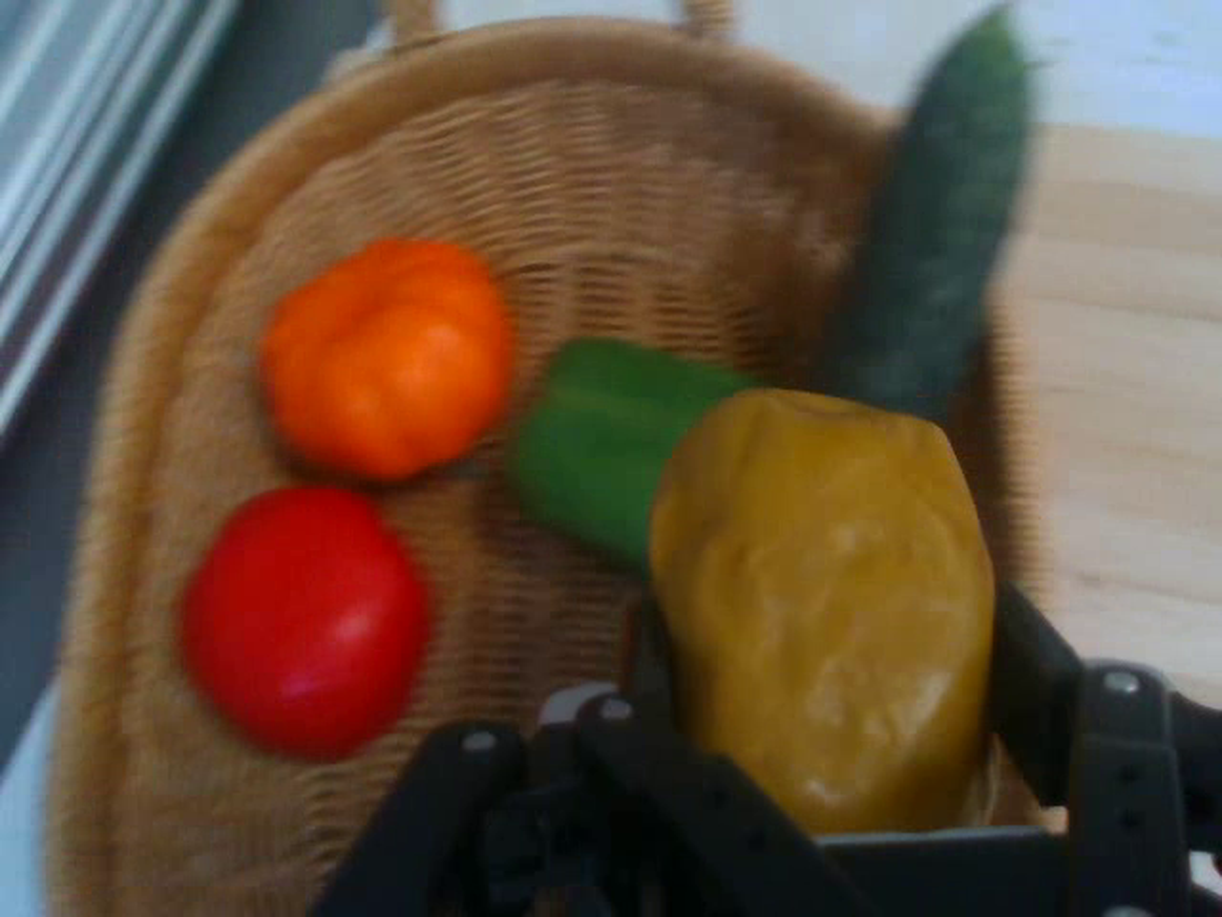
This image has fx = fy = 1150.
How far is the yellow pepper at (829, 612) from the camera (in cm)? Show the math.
Physical span: about 4.5 cm
Edge pixels: (663, 612), (993, 612)
Span in pixels = 993 - 663 = 330 px
Distance from the camera = focal length * physical span / span in pixels = 1150 * 4.5 / 330 = 15.7 cm
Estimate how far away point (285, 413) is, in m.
0.346
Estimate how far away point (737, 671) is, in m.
0.151
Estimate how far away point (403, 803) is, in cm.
12.0
